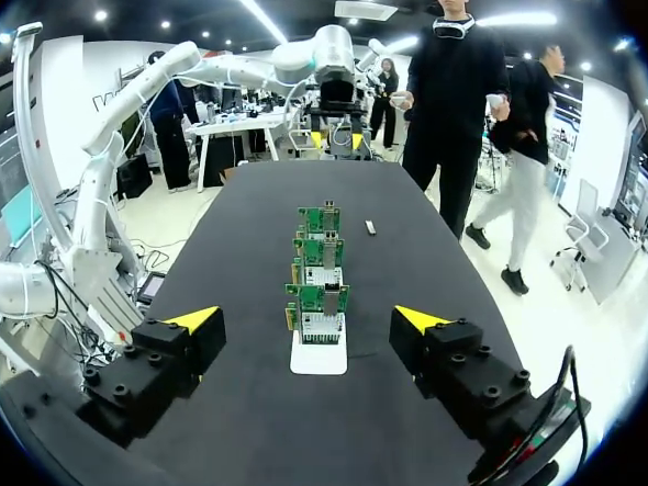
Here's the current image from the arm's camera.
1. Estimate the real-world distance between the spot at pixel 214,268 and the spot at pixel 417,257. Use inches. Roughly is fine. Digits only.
17
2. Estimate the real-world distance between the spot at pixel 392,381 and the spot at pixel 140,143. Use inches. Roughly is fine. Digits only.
157
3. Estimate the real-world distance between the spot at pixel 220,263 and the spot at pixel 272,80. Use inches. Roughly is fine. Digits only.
18
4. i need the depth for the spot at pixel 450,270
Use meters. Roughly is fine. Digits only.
0.44
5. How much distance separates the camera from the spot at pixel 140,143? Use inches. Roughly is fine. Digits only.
97
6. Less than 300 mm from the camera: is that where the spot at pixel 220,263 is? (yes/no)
no
